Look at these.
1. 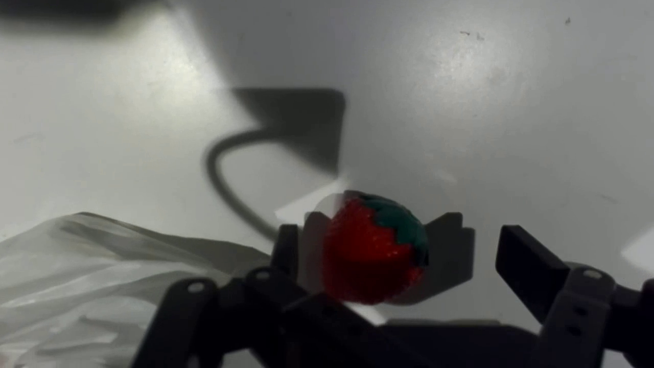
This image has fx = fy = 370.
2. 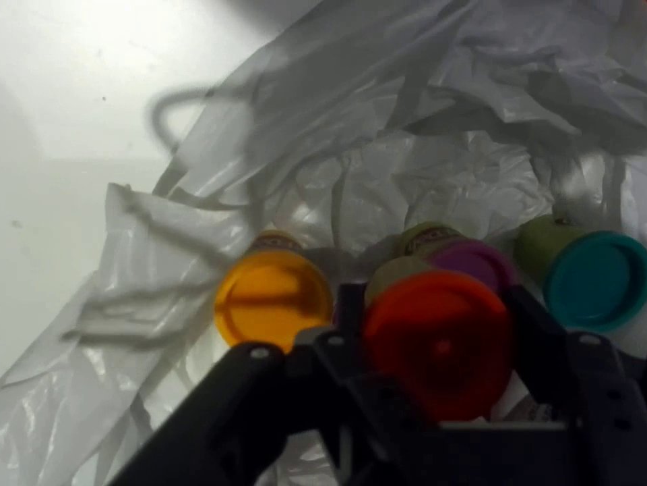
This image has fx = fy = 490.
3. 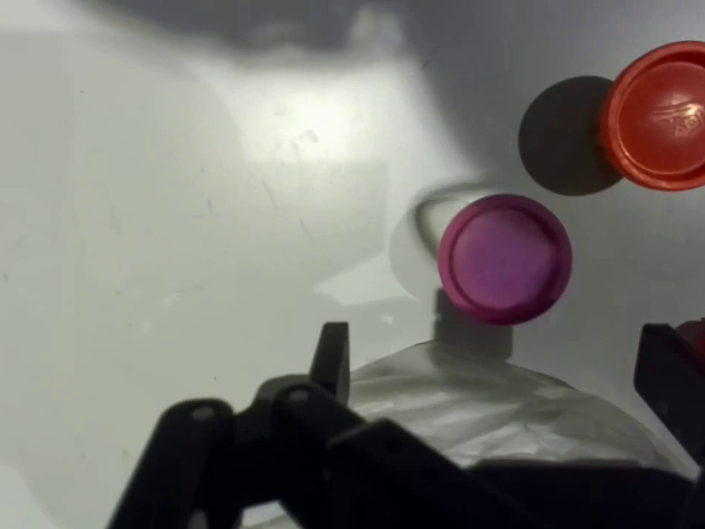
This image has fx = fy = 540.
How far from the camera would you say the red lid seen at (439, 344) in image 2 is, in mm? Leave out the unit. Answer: 158
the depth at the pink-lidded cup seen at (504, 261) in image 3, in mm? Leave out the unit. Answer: 204
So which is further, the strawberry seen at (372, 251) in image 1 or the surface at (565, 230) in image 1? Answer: surface at (565, 230) in image 1
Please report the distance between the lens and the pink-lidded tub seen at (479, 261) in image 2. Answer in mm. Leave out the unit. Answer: 208
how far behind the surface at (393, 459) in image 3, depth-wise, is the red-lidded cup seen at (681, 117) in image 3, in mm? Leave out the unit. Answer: 97
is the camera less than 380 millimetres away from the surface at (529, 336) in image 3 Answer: Yes
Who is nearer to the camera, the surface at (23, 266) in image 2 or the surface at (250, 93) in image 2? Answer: surface at (250, 93) in image 2
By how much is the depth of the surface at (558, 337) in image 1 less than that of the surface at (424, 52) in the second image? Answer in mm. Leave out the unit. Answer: 98
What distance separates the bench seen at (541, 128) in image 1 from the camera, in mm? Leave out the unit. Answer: 178
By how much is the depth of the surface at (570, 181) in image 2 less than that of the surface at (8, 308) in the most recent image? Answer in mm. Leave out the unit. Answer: 62
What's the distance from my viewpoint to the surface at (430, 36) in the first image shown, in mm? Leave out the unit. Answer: 166
